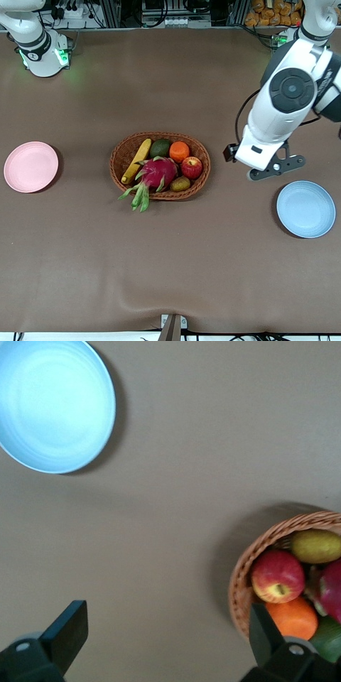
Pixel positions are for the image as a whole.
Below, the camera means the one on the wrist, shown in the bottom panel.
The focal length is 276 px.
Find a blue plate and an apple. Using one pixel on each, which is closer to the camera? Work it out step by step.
Blue plate: pixel (48, 405), depth ≈ 40.5 cm
Apple: pixel (277, 577), depth ≈ 36.1 cm
Depths: 36.1 < 40.5
Answer: apple
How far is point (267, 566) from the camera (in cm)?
36.8
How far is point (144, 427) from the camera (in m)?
0.41
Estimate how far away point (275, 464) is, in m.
0.41
